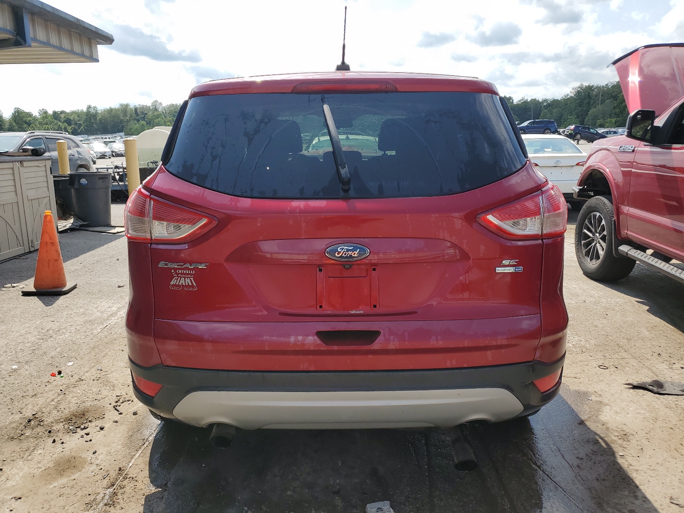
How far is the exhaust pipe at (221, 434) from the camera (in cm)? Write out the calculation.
Edges: (226, 424), (218, 447)
True size ≈ 9.3 cm
Size in the image = sqrt((226 - 218)^2 + (447 - 424)^2) = 24 px
Focal length ≈ 510 px
Depth = focal length * true size / size in the image = 510 * 9.3 / 24 = 197.6 cm
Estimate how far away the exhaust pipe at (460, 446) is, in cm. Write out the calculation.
Edges: (458, 426), (467, 470)
True size ≈ 16.0 cm
Size in the image = sqrt((467 - 458)^2 + (470 - 426)^2) = 45 px
Depth = focal length * true size / size in the image = 510 * 16.0 / 45 = 181.3 cm
